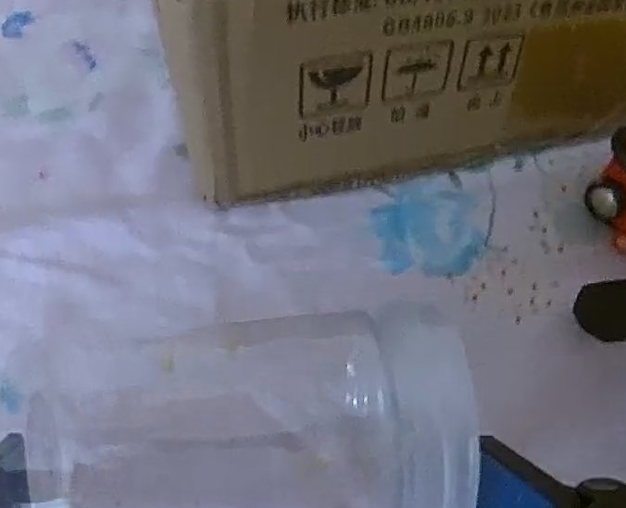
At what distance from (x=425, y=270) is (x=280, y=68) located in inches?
2.81

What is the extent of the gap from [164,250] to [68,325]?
0.036 m

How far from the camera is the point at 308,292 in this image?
19.1 centimetres

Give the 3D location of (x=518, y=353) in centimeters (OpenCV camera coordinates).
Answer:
(5.7, 2.7, 18.3)

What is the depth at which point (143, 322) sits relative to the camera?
0.182m

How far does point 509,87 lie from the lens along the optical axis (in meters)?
0.200

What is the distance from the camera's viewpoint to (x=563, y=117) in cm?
21.8

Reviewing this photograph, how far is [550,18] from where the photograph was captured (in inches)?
7.14

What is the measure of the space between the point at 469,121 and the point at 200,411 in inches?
4.88

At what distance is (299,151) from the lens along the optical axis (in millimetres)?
195

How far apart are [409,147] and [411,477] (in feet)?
0.359

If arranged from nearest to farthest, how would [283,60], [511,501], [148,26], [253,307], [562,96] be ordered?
[511,501] → [283,60] → [253,307] → [562,96] → [148,26]

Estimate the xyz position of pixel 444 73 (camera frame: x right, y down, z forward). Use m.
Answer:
(0.038, -0.051, 0.188)

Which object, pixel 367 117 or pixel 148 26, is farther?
pixel 148 26

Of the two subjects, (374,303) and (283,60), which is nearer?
(283,60)

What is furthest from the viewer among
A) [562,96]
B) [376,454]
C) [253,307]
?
[562,96]

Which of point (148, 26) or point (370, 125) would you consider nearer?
point (370, 125)

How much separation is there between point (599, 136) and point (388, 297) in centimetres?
10.9

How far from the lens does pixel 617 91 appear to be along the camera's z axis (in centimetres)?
21.6

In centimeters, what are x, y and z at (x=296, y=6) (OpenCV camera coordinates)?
(-0.3, -5.8, 15.5)

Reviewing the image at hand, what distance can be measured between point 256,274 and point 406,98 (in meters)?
0.066

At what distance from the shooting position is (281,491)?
0.136m

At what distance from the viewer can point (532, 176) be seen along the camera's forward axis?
223mm
